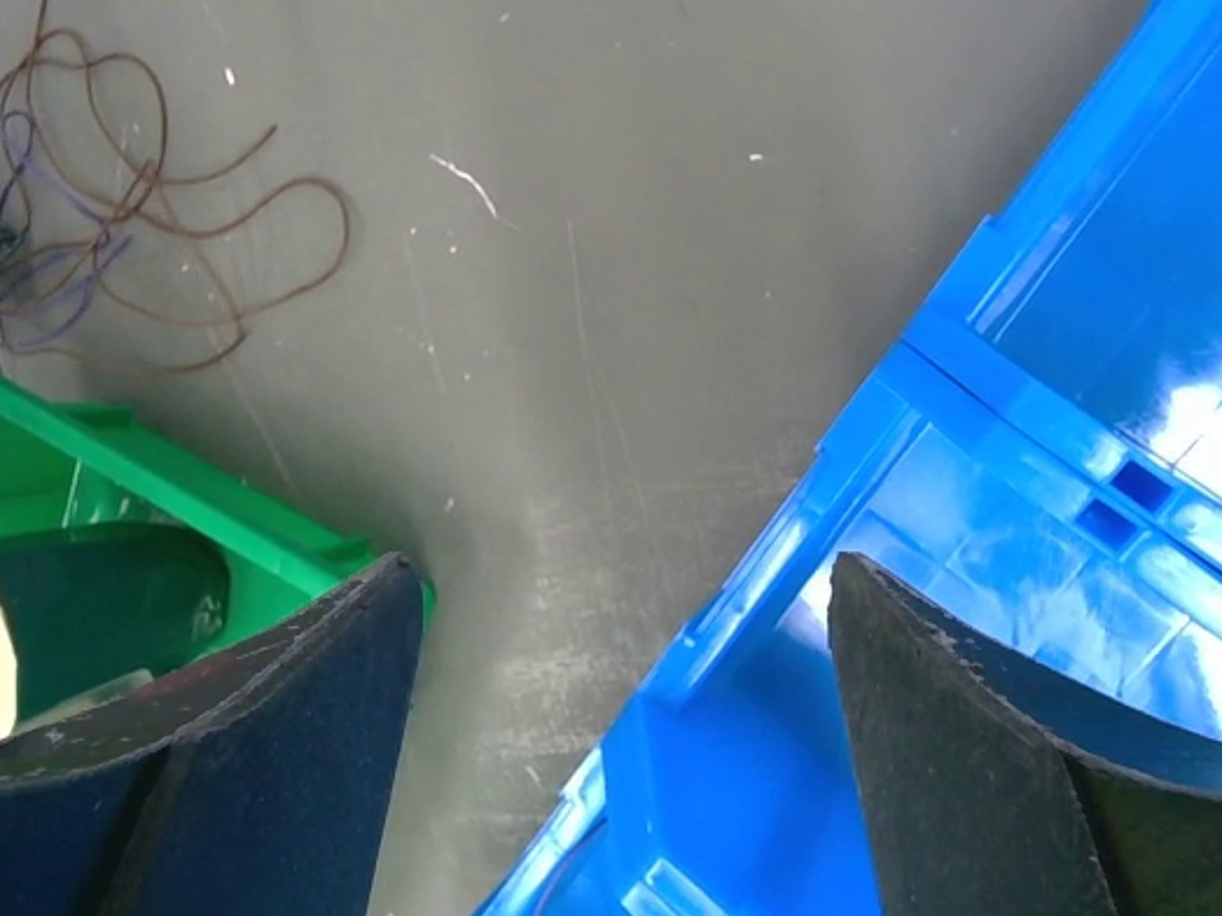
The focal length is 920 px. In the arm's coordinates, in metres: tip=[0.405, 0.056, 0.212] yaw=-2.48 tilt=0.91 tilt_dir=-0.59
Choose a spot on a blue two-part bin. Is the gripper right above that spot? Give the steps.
Blue two-part bin: pixel (1122, 398)
Spot straight below the gripper: (803, 501)
Offset right in the picture ≈ 0.093 m
Offset up in the picture ≈ 0.032 m
Picture right, in the arm's axes = (cos(yaw), sin(yaw)) = (cos(-2.48), sin(-2.48)) = (-0.789, -0.614)
Picture up, in the arm's axes = (-sin(yaw), cos(yaw)) = (0.614, -0.789)
Move = offset right × picture right + offset up × picture up = 0.093 × (-0.789, -0.614) + 0.032 × (0.614, -0.789) = (-0.054, -0.082) m
Goal = tip + move = (0.405, 0.056) + (-0.054, -0.082) = (0.351, -0.026) m
Length of the move = √((-0.054)² + (-0.082)²) = 0.098 m
Lined up (within 0.02 m)? 0.098 ≥ 0.02, so no
